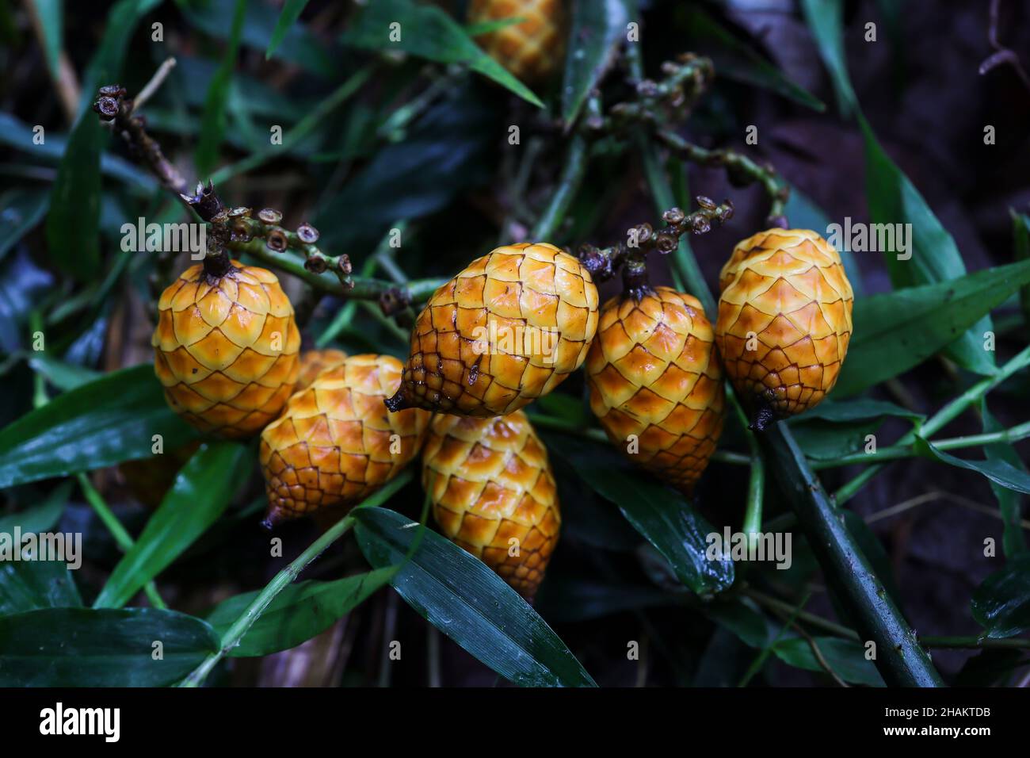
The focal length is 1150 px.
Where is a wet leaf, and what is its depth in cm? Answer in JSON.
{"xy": [467, 602], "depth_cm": 13.5}
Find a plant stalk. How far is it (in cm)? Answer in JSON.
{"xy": [848, 566], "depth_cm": 13.8}
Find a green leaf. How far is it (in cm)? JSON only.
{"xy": [922, 243], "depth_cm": 16.2}
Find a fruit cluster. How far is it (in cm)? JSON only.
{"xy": [497, 379], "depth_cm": 12.8}
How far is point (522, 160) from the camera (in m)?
0.200
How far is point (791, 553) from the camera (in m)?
0.161
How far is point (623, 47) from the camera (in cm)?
17.8
